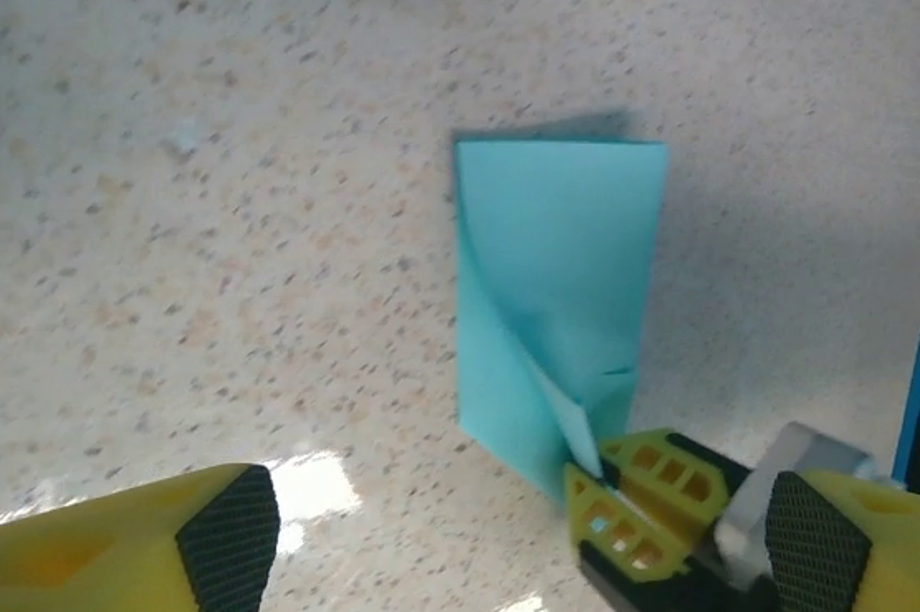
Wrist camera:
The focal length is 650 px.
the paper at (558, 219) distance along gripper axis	16 centimetres.
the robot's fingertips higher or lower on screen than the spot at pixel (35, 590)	Higher.
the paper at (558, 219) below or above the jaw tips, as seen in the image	Above.
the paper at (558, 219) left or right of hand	Right.
